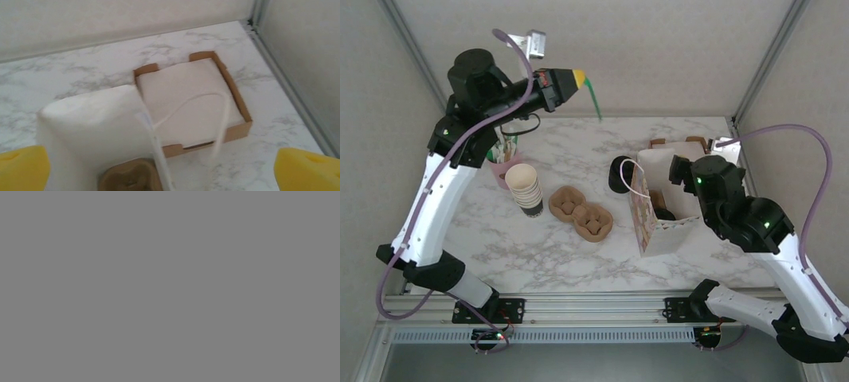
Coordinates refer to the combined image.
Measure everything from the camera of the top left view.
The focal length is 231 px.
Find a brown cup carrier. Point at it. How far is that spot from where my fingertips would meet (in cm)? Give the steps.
Where the fingertips would meet: at (161, 158), depth ≈ 9.3 cm
Brown cup carrier: at (128, 185), depth ≈ 42.1 cm
Ahead = object depth - fingertip depth = 42.1 - 9.3 = 32.8 cm
Right of the fingertips ≈ -5.9 cm
Down from the fingertips ≈ 17.6 cm
Distance = sqrt(ahead^2 + right^2 + down^2) = sqrt(32.8^2 + (-5.9)^2 + 17.6^2) = 37.7 cm
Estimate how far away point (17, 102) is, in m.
0.588
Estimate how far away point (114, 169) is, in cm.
40.6
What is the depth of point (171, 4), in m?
0.664
